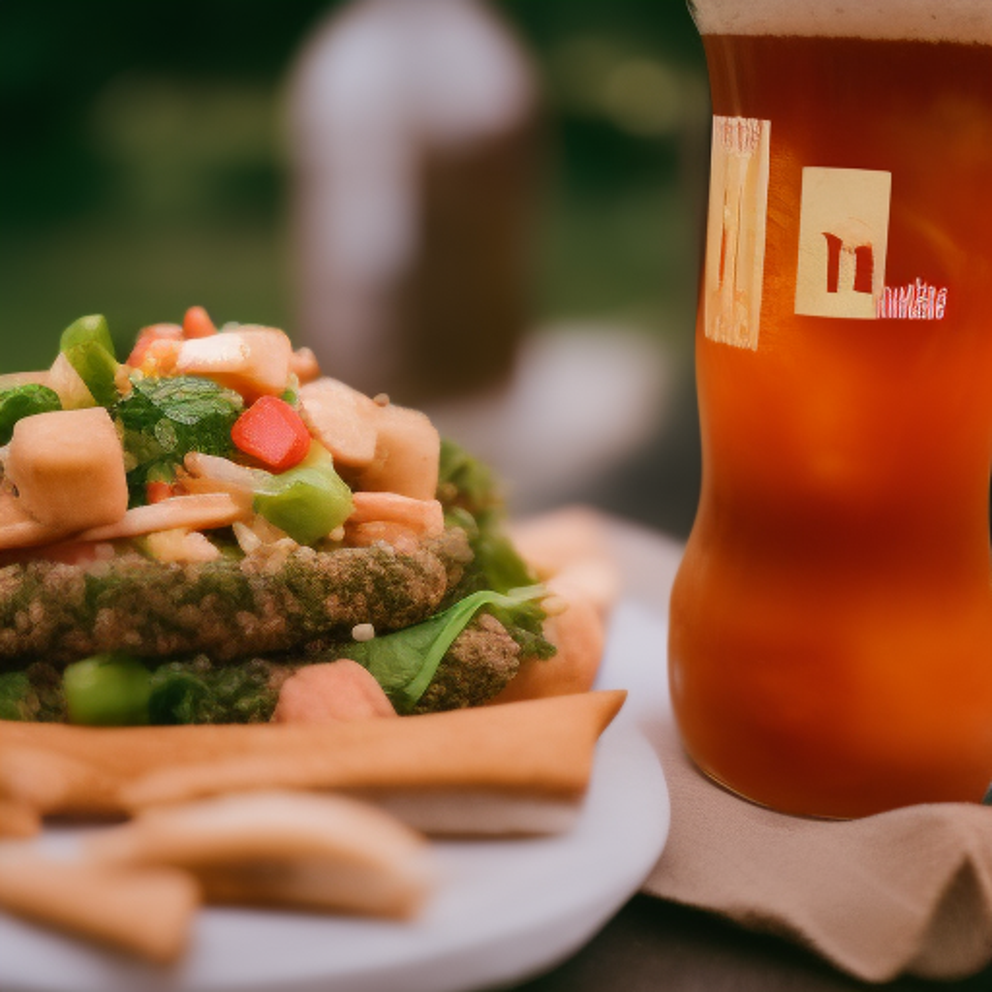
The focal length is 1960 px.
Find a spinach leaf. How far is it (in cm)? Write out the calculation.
Pixel: (427, 646)
Edges: (374, 677), (541, 586)
Apparent size = sqrt((541 - 374)^2 + (677 - 586)^2) = 190 px
True size ≈ 4.3 cm
Distance from the camera = focal length * true size / apparent size = 1960 * 4.3 / 190 = 44.4 cm
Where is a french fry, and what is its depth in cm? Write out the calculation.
Pixel: (283, 851)
Edges: (93, 836), (431, 870)
Apparent size = sqrt((431 - 93)^2 + (870 - 836)^2) = 340 px
True size ≈ 6.3 cm
Distance from the camera = focal length * true size / apparent size = 1960 * 6.3 / 340 = 36.3 cm
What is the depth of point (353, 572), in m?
0.44
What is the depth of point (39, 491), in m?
0.41
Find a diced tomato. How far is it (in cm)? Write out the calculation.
Pixel: (272, 434)
Edges: (243, 413), (305, 456)
Apparent size = sqrt((305 - 243)^2 + (456 - 413)^2) = 75 px
True size ≈ 1.7 cm
Distance from the camera = focal length * true size / apparent size = 1960 * 1.7 / 75 = 44.4 cm
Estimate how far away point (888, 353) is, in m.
0.44
